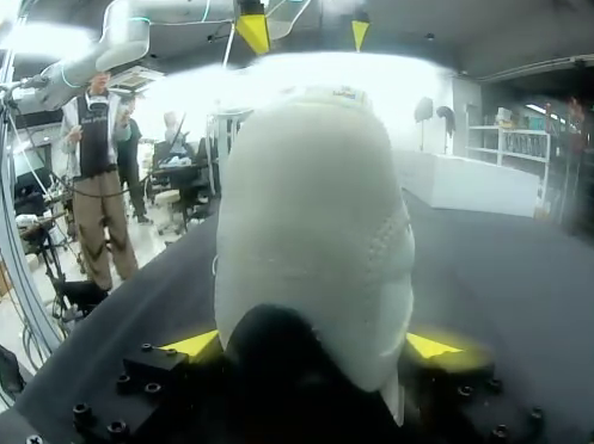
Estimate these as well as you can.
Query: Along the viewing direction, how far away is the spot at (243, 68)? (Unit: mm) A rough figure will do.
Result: 4153
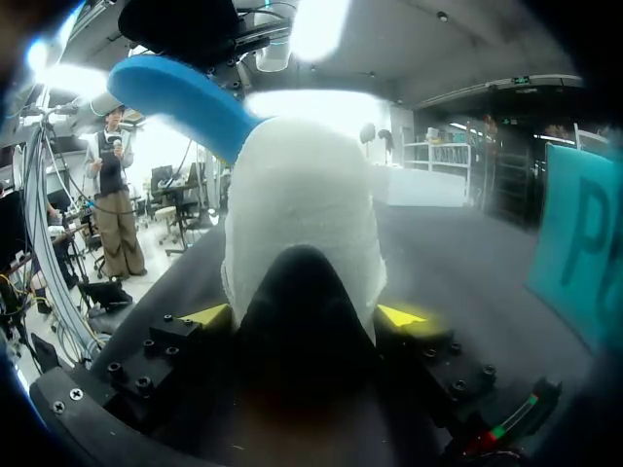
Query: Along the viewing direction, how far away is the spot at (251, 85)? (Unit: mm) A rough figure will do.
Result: 3765
